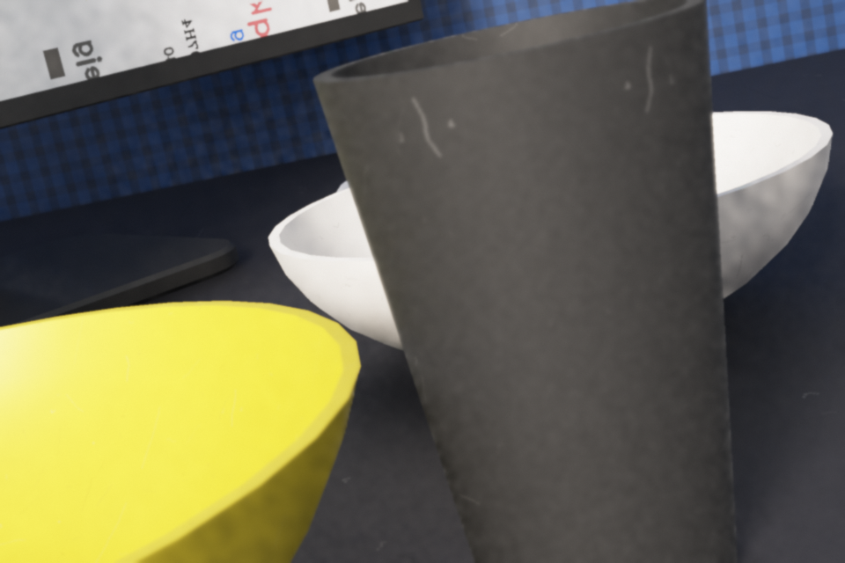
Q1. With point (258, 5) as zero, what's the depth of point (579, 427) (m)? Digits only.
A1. -0.467

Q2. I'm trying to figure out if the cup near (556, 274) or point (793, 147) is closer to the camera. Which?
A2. cup near (556, 274)

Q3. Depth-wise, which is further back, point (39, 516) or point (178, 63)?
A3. point (178, 63)

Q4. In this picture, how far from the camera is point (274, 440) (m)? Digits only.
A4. 0.267

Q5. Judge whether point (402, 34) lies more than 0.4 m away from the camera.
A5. yes

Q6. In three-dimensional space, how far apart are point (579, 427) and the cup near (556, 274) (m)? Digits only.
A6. 0.026

